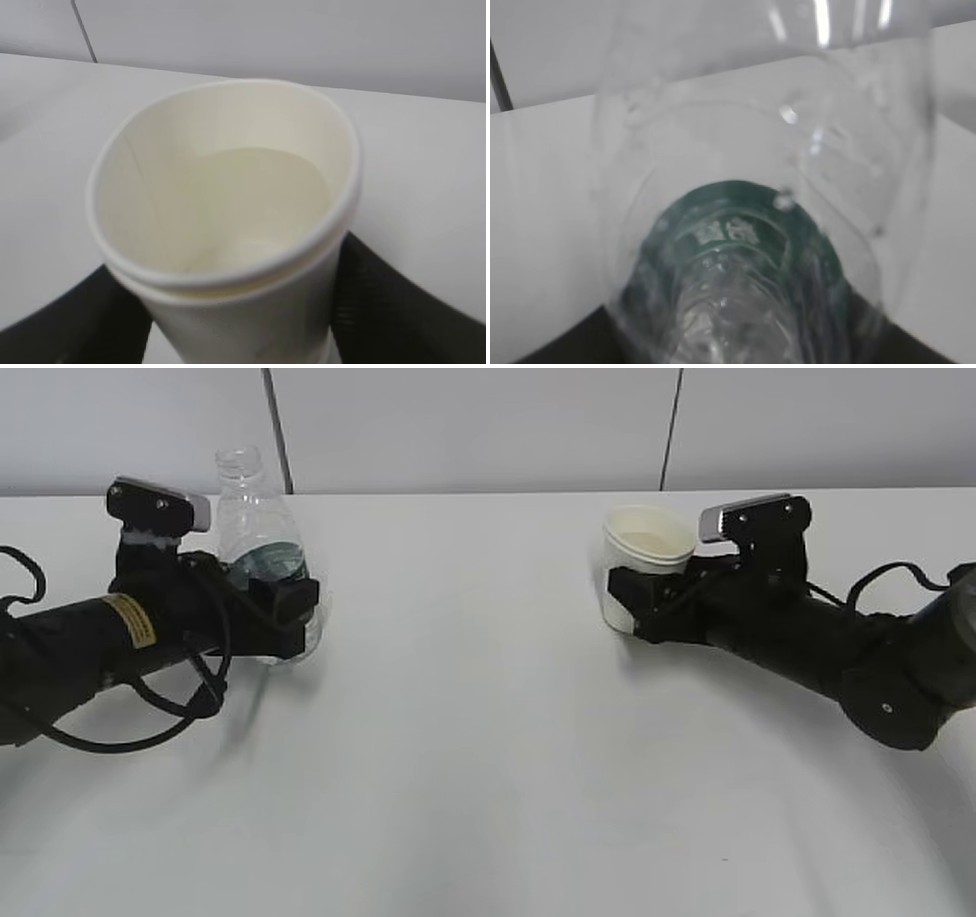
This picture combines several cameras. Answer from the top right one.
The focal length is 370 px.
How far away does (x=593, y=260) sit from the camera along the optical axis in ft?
0.596

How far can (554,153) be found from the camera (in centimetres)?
24.0

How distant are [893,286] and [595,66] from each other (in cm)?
25.1

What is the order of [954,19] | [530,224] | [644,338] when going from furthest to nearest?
[954,19]
[530,224]
[644,338]

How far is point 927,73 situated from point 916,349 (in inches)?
15.04

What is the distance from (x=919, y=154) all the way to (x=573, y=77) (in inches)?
10.33

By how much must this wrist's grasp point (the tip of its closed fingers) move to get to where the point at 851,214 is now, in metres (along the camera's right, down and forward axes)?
(0.068, -0.005, 0.101)

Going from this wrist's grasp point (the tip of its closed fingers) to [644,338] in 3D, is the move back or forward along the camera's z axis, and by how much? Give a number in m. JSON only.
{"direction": "back", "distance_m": 0.048}

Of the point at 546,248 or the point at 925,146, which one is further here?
the point at 925,146

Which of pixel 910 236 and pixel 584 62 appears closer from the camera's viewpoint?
pixel 910 236

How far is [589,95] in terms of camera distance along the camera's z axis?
0.299 metres

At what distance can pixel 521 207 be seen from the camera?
0.667 ft

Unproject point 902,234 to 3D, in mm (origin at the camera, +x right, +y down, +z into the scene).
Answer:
(95, 37, 211)

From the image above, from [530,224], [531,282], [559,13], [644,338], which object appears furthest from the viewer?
[559,13]

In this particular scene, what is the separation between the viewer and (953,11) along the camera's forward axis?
21.22 inches

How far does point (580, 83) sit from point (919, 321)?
27.0cm

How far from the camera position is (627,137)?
26.6 centimetres

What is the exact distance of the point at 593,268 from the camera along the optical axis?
178mm

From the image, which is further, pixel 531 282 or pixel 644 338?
pixel 531 282

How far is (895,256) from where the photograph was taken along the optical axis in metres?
0.199

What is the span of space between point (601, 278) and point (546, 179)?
0.266 ft

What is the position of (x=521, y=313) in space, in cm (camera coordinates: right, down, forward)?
(-8.9, 6.1, 15.9)

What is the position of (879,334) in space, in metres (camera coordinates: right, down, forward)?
(0.029, 0.033, 0.076)

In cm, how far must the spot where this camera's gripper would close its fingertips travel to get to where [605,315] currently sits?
5.0

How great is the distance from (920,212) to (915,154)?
0.064 metres

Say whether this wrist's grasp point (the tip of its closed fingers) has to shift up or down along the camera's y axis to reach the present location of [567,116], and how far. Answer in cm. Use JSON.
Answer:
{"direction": "up", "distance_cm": 7.0}

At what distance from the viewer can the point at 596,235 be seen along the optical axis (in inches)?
7.62
